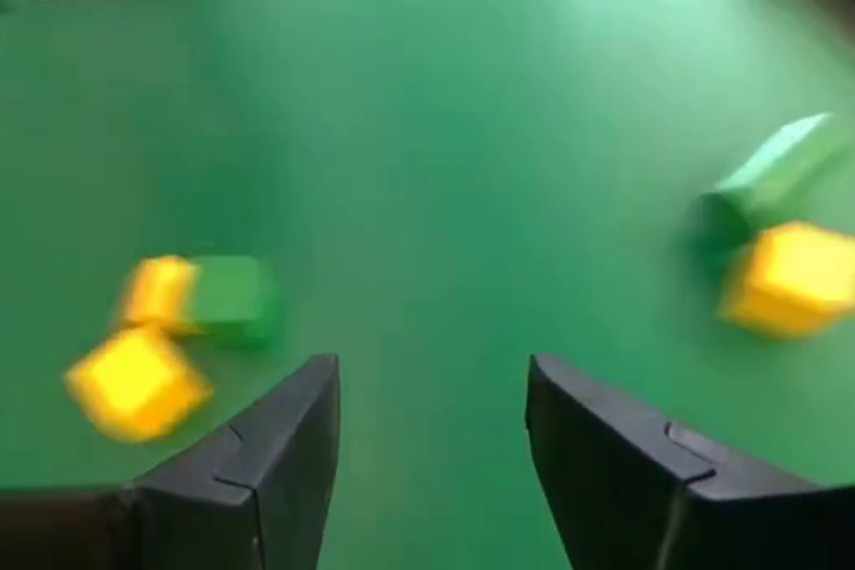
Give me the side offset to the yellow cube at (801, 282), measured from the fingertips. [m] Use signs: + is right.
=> 0.144
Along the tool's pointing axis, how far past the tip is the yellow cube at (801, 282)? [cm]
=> 9.4
